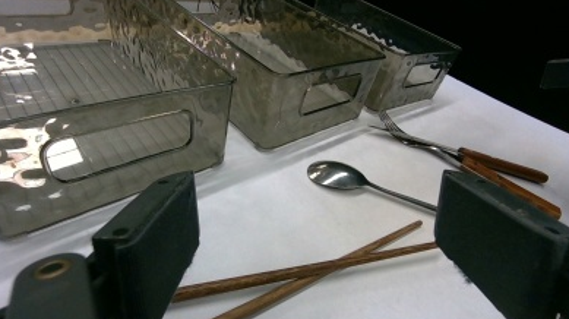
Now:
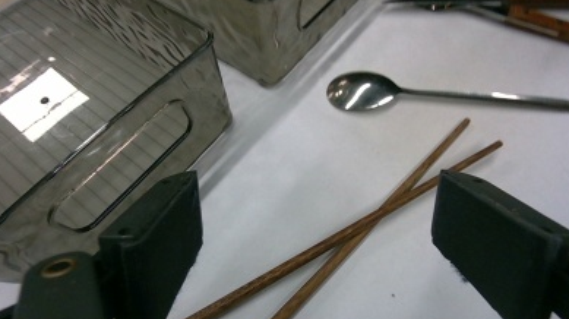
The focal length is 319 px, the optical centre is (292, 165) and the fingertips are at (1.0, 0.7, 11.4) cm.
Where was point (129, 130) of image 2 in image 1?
[134, 114]
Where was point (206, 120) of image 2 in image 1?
[198, 151]
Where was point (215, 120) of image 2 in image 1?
[205, 155]
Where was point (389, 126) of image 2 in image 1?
[353, 208]
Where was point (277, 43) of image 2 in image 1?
[280, 114]
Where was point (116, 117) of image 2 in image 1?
[127, 99]
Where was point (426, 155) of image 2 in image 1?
[380, 237]
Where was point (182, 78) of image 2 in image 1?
[201, 96]
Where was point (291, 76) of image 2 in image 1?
[282, 150]
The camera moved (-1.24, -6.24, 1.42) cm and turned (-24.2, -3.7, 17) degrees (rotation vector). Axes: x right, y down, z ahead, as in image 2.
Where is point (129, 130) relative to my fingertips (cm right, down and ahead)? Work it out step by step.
In image 1: (134, 114)
Lens distortion: small
Without the rotation = (134, 114) rotated by (24.2, 3.7, -17) degrees = (109, 18)
Disparity in y = 18 - 130 = -112 px
Pixels from centre = 18 - 165 = -147 px
Depth = (focal length * move down - pixels from centre * move ahead) / disparity = (319 * (-6.24) - (-147) * 1.42) / (-112) = (-1990.56 - (-208.74)) / (-112) = -1781.82 / (-112) = 15.9 cm
Right of the camera = (x - centre x) * depth / focal length = (129 - 292) * 15.9 / 319 = -8.1 cm
Down from the camera = (y - centre y) * depth / focal length = (130 - 165) * 15.9 / 319 = -1.7 cm
From the fingertips = (right, down, depth) - fingertips = (-8.1, -1.7, 15.9) - (1.0, 0.7, 11.4) = (-9.1, -2.4, 4.5) cm
Between the fingers? no
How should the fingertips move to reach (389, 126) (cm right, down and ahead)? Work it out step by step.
In image 1: (353, 208)
Lens distortion: small
Without the rotation = (353, 208) rotated by (24.2, 3.7, -17) degrees = (368, 47)
Disparity in y = 47 - 126 = -79 px
Pixels from centre = 47 - 165 = -118 px
Depth = (focal length * move down - pixels from centre * move ahead) / disparity = (319 * (-6.24) - (-118) * 1.42) / (-79) = (-1990.56 - (-167.56)) / (-79) = -1823 / (-79) = 23.1 cm
Right of the camera = (x - centre x) * depth / focal length = (389 - 292) * 23.1 / 319 = 7.0 cm
Down from the camera = (y - centre y) * depth / focal length = (126 - 165) * 23.1 / 319 = -2.8 cm
From the fingertips = (right, down, depth) - fingertips = (7.0, -2.8, 23.1) - (1.0, 0.7, 11.4) = (6.0, -3.5, 11.7) cm
Between the fingers? no
